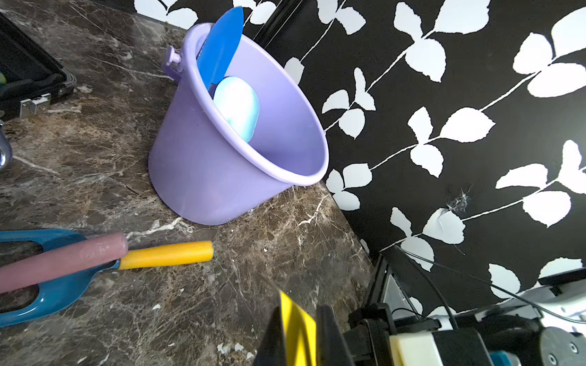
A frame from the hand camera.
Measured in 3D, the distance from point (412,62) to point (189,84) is 56.2 cm.
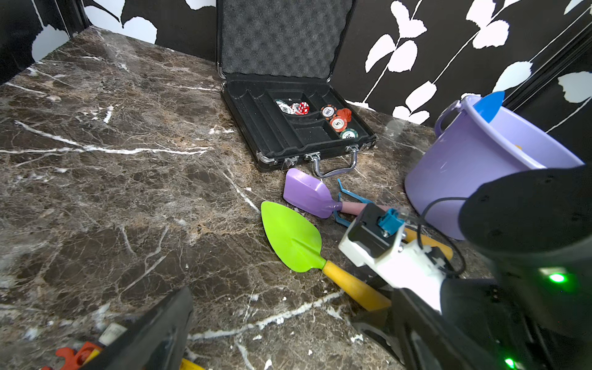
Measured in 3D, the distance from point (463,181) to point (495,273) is 27.0 cm.
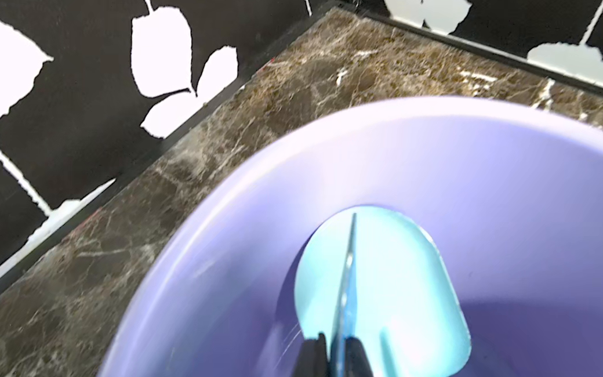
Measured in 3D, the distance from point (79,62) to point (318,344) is 35.2 cm.
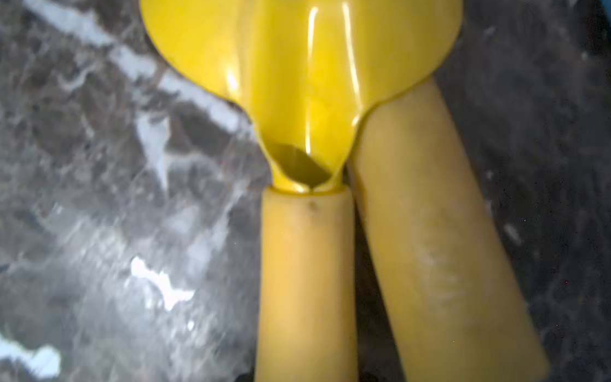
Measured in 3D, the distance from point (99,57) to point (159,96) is 1.9 cm.
